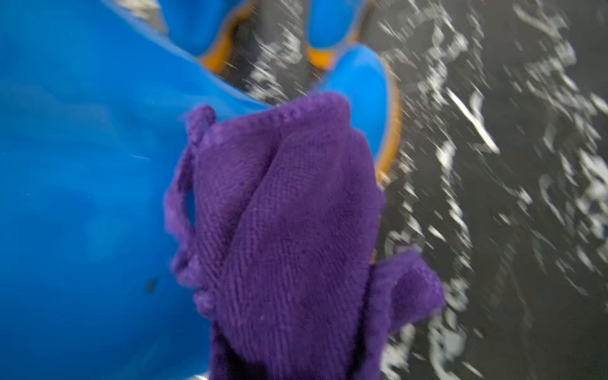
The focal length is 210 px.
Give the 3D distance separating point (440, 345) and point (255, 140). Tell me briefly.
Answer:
About 20.6 centimetres.
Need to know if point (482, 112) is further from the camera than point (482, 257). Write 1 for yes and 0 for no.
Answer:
1
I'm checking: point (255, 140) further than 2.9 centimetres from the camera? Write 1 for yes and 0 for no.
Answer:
1
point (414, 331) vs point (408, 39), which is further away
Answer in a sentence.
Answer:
Point (408, 39) is the farther one.
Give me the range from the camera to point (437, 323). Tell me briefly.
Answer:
17.3 centimetres, roughly.
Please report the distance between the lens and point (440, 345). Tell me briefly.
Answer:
Somewhere near 16.7 centimetres.
